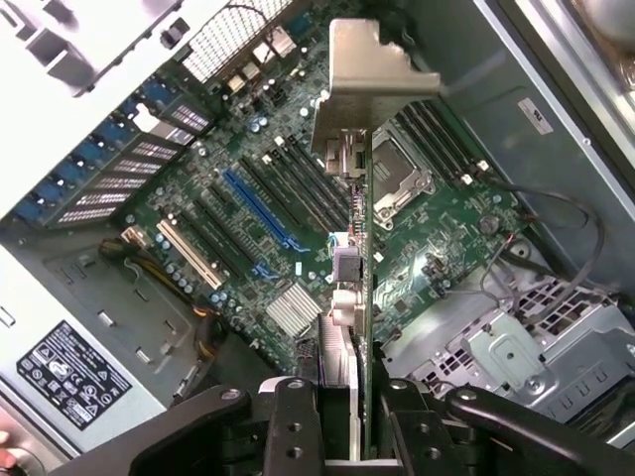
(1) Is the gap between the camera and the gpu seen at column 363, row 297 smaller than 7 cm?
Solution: no
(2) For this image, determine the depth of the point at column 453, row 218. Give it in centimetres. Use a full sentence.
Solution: The estimated depth of the point at column 453, row 218 from the camera is 39.9 cm.
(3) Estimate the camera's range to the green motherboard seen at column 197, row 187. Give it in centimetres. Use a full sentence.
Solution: The green motherboard seen at column 197, row 187 appears at a camera distance of 38.9 cm.
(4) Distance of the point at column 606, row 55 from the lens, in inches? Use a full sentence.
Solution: Along the camera's viewing axis, the point at column 606, row 55 is 9.3 in out.
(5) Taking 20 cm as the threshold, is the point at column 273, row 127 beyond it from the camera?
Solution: yes
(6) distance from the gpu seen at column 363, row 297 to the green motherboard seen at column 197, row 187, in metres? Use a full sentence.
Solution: A straight line from the gpu seen at column 363, row 297 to the green motherboard seen at column 197, row 187 would be 0.300 m long.
